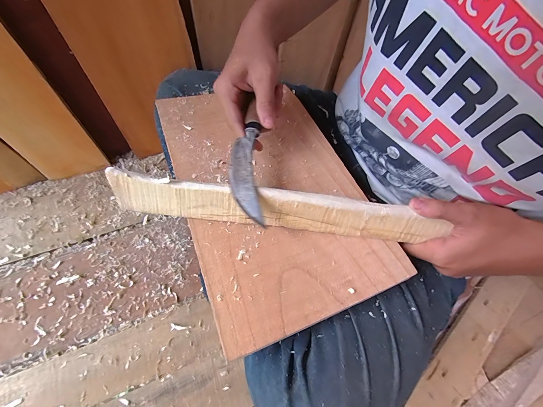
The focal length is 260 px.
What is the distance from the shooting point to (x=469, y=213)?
0.252 m

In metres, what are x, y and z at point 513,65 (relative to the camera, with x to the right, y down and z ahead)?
(0.170, -0.097, 0.182)

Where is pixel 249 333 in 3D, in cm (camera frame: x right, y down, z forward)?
(-1.8, 10.9, 21.8)

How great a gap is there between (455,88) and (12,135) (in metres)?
0.627

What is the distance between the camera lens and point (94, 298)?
44.5 centimetres

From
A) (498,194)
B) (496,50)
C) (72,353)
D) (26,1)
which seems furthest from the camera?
(72,353)

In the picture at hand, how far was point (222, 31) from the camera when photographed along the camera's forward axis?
417mm

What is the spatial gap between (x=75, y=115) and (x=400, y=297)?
56.7 cm

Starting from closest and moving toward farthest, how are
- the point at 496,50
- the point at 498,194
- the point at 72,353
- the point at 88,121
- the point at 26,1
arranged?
the point at 496,50
the point at 498,194
the point at 26,1
the point at 72,353
the point at 88,121

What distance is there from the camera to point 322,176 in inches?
12.79

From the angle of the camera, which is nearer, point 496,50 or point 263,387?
point 496,50

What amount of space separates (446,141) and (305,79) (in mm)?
437

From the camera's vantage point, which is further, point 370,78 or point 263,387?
point 370,78

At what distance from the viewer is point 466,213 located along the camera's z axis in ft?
0.827

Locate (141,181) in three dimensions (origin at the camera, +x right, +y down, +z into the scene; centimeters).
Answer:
(-12.0, -2.1, 24.1)

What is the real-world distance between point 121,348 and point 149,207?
29.7cm

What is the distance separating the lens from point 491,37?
0.188 metres

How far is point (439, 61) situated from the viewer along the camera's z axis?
227mm

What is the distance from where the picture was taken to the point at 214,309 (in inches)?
8.78

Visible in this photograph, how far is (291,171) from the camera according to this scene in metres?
0.322

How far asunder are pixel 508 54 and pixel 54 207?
68.4 cm

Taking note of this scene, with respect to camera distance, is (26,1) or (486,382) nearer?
(26,1)

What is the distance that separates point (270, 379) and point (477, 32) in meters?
0.325
